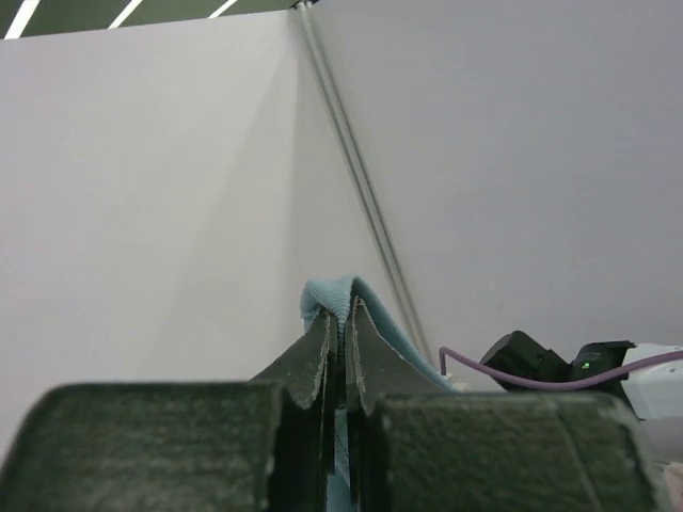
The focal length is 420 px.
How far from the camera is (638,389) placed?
404 millimetres

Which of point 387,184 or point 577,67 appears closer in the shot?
point 577,67

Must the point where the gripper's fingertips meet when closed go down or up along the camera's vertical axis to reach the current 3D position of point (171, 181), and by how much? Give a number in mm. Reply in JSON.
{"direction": "up", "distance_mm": 136}

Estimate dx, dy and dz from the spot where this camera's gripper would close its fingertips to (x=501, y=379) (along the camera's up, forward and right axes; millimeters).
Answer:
(-125, 343, 183)

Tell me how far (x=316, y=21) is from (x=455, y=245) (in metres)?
0.503

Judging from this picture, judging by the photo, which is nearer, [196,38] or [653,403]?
[653,403]

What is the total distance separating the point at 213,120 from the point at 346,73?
270 mm

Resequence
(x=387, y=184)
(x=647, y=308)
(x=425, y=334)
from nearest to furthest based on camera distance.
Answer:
(x=647, y=308) → (x=387, y=184) → (x=425, y=334)

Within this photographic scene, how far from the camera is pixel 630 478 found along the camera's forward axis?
1.16 inches

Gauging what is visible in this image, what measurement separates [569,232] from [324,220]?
43.8 centimetres

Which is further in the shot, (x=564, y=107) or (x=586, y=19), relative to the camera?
(x=564, y=107)

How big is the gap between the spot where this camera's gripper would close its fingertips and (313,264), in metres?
0.657

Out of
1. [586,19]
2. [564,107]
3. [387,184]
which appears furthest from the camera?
[387,184]

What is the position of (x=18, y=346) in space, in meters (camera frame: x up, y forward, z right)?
(-0.110, 0.513, -0.408)

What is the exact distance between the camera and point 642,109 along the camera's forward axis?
0.564 m

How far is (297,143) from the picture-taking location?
808 mm

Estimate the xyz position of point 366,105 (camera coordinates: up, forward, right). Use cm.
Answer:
(29.2, 80.0, 3.6)

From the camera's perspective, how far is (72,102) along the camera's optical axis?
1.879 ft

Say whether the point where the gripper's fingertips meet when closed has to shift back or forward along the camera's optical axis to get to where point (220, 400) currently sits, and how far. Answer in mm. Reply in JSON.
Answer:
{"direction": "back", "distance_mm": 116}

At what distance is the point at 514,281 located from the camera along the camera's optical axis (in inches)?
30.75

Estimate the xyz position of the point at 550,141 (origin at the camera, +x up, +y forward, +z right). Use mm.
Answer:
(181, 647, 315)

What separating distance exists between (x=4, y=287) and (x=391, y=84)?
65.7cm

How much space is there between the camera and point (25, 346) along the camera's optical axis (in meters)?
0.517

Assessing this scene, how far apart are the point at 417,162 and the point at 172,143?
43.3cm

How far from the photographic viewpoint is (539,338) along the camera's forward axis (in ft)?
2.646

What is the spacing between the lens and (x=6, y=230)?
0.516 meters

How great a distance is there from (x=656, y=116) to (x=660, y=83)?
4.2 centimetres
